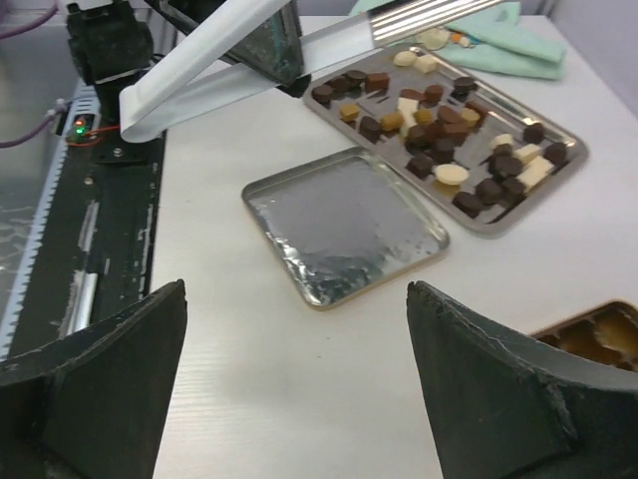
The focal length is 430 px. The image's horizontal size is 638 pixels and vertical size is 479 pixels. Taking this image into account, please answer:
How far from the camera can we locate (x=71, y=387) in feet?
0.236

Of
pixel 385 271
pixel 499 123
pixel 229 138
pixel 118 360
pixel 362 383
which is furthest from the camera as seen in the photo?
pixel 499 123

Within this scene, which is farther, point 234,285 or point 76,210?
point 76,210

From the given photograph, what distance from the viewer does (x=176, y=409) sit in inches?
14.23

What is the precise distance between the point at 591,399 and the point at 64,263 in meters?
0.480

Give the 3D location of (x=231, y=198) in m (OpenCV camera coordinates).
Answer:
(-0.104, -0.049, 0.510)

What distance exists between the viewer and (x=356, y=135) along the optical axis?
1.921 ft

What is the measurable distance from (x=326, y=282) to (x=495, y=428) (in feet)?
1.198

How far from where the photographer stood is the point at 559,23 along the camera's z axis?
0.840 meters

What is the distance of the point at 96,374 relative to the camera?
3.17 inches

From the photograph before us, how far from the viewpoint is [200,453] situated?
0.343 m

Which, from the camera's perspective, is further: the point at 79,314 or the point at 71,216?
the point at 71,216

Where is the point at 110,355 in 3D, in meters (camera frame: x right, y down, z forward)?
(-0.043, 0.024, 0.087)

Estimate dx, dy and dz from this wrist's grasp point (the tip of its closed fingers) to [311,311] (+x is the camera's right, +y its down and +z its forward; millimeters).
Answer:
(0, 55, 279)

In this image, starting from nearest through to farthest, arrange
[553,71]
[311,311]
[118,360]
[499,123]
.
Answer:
[118,360]
[311,311]
[499,123]
[553,71]

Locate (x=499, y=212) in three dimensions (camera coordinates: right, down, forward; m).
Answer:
(0.219, -0.033, 0.531)

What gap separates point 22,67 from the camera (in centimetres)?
63.1

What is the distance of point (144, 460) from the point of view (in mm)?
106

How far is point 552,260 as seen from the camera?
1.616ft

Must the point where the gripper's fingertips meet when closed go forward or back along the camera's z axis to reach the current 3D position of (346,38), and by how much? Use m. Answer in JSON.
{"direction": "forward", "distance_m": 0.052}

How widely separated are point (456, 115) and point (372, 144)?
0.133 meters

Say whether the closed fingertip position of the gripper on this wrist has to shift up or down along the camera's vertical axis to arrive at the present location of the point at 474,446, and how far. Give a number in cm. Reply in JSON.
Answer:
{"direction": "down", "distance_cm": 2.7}

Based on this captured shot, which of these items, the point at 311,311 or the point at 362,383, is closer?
the point at 362,383

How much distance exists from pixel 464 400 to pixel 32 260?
1.539 ft

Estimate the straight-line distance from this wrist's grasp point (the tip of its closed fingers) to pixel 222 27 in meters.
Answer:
0.114

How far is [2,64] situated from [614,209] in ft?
2.909

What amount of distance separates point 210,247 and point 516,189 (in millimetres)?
374
